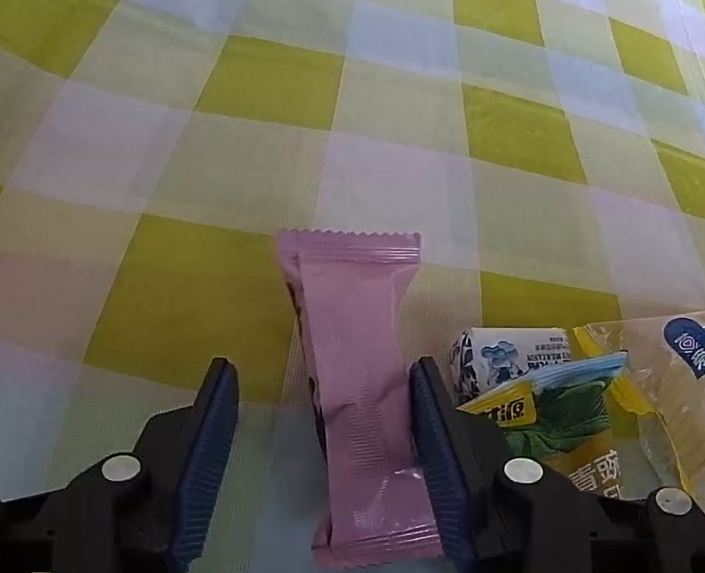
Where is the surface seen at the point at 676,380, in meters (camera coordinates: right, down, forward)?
(0.085, 0.026, 0.114)

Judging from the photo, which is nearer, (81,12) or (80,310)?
(80,310)

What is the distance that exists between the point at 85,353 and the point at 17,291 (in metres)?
0.033

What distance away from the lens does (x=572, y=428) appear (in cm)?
11.6

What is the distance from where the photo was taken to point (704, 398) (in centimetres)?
10.6

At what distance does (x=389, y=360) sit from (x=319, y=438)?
2.5 cm

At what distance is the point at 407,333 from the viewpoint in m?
0.148

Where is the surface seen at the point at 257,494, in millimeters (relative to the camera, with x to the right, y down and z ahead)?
(-22, 51, 117)

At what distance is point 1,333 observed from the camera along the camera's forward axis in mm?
124

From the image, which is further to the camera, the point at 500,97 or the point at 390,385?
the point at 500,97

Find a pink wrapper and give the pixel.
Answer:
(364, 401)

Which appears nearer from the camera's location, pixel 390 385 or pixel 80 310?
pixel 390 385

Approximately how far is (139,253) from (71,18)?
123mm

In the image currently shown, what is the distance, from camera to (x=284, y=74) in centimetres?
20.4

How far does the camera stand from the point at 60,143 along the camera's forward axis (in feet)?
0.528

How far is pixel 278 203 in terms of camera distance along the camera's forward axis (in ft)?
0.550

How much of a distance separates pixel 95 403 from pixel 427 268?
0.107 metres

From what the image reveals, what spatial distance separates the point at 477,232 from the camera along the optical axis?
0.573ft
